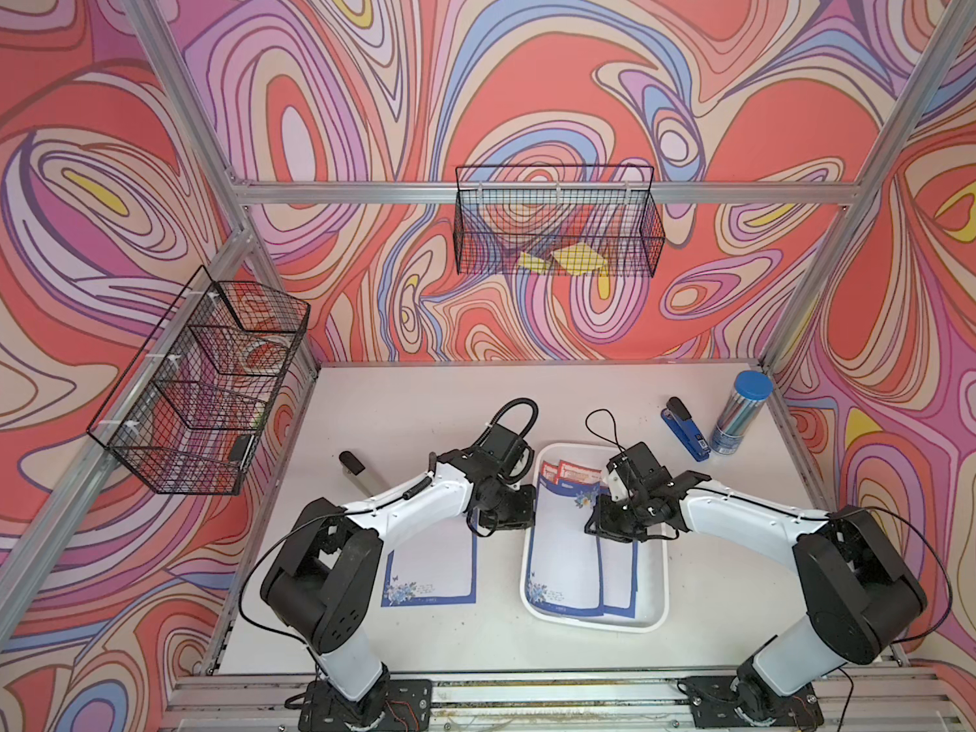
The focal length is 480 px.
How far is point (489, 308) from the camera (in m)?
1.148
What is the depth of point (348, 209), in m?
0.958
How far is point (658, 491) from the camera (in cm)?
67.4
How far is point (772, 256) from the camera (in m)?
1.052
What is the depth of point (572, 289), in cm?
111.8
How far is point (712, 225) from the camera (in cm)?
99.8
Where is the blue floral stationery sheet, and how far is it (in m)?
(427, 568), 0.896 m
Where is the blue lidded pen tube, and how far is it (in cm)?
(752, 387), 92.6 cm
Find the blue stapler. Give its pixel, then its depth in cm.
(692, 435), 104.7 cm
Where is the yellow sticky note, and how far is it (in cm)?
(577, 258), 92.6 cm
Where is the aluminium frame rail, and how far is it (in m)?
(244, 191), 0.890 m
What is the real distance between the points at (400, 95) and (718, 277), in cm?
75.1
